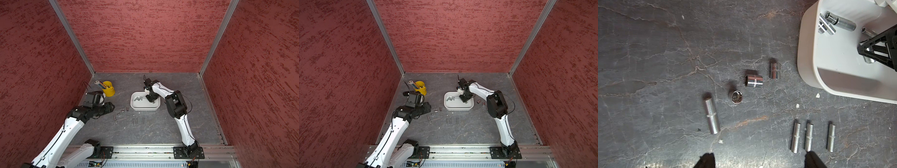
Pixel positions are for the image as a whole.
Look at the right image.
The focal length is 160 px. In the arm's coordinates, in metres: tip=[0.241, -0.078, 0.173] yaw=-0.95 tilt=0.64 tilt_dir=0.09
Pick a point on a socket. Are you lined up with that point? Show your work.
Socket: at (869, 60)
Spot straight below the gripper: (721, 111)
Error right in the image ≈ 0.316 m
Error up in the image ≈ 0.088 m
Image right, in the arm's axes = (cos(yaw), sin(yaw)) = (cos(-0.95), sin(-0.95)) = (0.582, -0.813)
Image up, in the arm's axes = (-sin(yaw), cos(yaw)) = (0.813, 0.582)
Move = error right · image right + error up · image up = 0.316 · (0.582, -0.813) + 0.088 · (0.813, 0.582) = (0.255, -0.206) m
New position = tip + move = (0.241, -0.078) + (0.255, -0.206) = (0.496, -0.284) m
Length of the move = √(0.255² + (-0.206)²) = 0.328 m
Lined up (within 0.02 m)? 0.328 ≥ 0.02, so no
